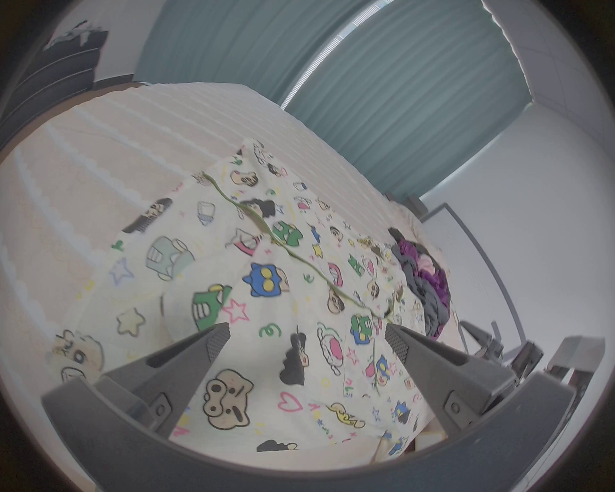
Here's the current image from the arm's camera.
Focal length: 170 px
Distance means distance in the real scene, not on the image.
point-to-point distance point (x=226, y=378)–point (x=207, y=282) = 85mm
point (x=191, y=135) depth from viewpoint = 234mm
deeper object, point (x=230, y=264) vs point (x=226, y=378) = point (x=230, y=264)
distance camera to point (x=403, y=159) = 1422mm
